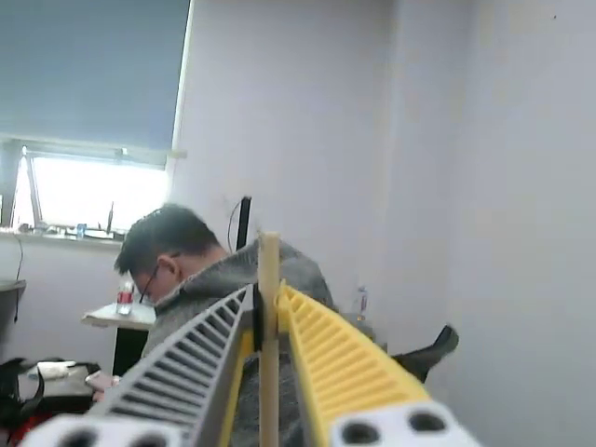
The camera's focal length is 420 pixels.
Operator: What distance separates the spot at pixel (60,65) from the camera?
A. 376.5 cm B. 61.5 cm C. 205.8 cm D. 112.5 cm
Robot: C. 205.8 cm
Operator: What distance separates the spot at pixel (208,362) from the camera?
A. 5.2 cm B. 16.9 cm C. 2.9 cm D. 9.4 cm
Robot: D. 9.4 cm
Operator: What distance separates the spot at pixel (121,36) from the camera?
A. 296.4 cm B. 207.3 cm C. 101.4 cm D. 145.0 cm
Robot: B. 207.3 cm
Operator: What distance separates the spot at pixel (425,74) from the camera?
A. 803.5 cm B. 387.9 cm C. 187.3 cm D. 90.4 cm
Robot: C. 187.3 cm
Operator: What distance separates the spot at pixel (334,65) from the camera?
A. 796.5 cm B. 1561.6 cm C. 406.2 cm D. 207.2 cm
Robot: D. 207.2 cm
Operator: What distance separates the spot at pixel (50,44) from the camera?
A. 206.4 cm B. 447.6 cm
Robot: A. 206.4 cm
